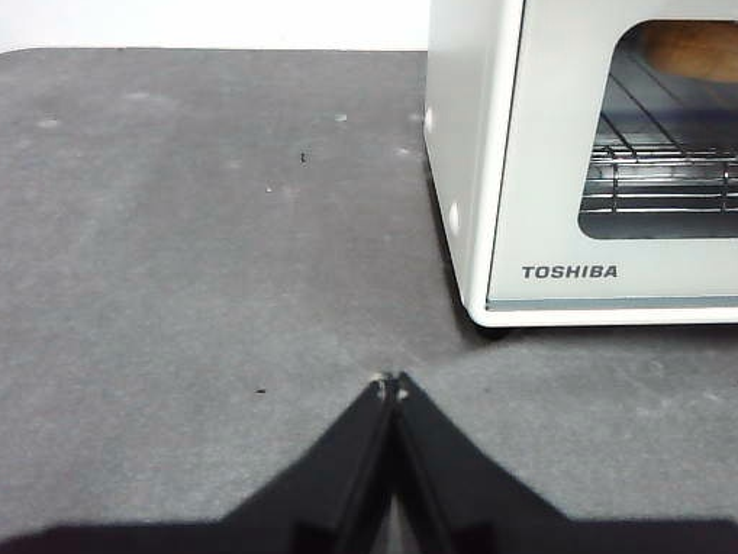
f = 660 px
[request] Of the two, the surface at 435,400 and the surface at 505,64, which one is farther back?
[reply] the surface at 435,400
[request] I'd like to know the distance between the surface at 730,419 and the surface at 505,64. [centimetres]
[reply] approximately 17.4cm
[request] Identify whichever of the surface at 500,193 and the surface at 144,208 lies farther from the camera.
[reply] the surface at 144,208
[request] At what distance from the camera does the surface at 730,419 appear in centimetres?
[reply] approximately 27.0cm
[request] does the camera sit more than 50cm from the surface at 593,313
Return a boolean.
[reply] false
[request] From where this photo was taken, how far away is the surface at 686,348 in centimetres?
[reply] approximately 30.6cm
